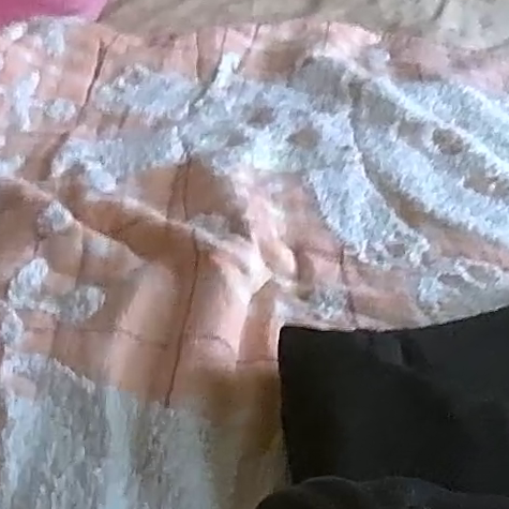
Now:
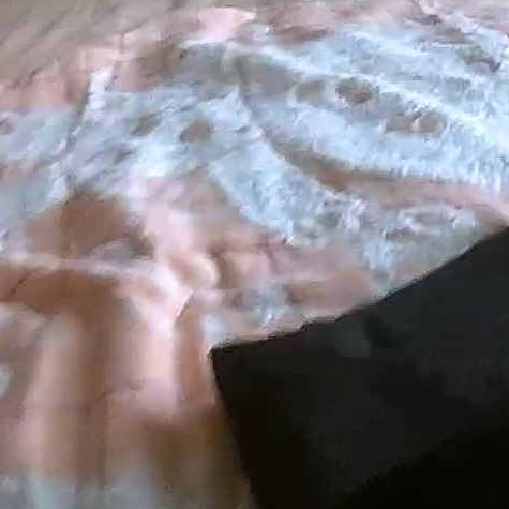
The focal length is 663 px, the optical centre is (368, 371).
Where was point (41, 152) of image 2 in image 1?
[163, 112]
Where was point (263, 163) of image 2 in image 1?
[354, 184]
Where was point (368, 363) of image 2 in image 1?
[397, 375]
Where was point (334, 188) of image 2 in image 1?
[408, 223]
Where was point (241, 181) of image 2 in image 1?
[333, 195]
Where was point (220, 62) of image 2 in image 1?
[338, 79]
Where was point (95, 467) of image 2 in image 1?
[163, 392]
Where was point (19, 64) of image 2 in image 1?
[156, 21]
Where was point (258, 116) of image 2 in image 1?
[360, 140]
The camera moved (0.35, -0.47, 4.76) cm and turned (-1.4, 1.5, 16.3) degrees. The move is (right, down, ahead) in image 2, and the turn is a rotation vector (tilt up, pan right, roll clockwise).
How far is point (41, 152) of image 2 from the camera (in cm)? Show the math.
Match in image 1: (163, 112)
Lens distortion: too large to triangulate
Depth by eye ≈ 31.5 cm
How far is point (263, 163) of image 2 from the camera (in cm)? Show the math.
Match in image 1: (354, 184)
Lens distortion: too large to triangulate
Depth by eye ≈ 29.0 cm
